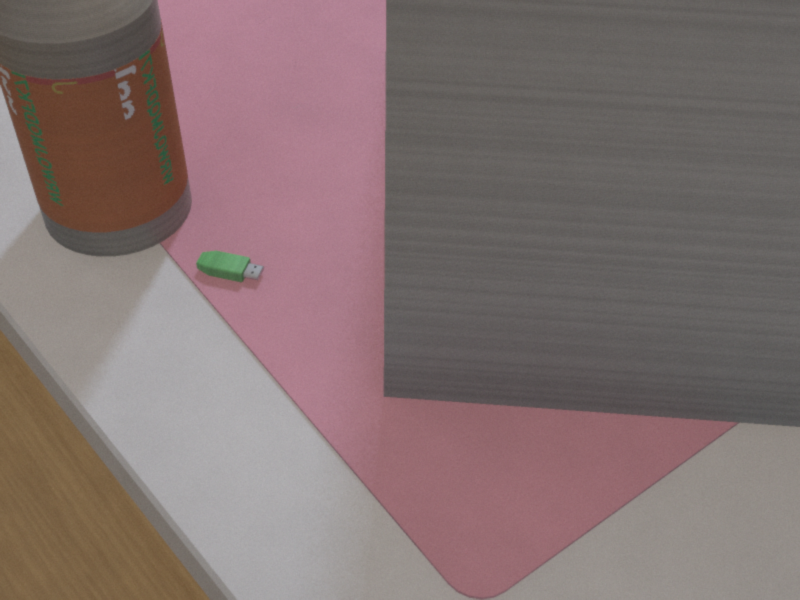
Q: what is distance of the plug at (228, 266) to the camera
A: About 45.2 centimeters.
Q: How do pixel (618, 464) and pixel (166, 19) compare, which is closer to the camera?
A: Pixel (618, 464).
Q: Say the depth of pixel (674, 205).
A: About 32.8 centimeters.
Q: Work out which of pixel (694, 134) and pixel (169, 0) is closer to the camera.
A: Pixel (694, 134).
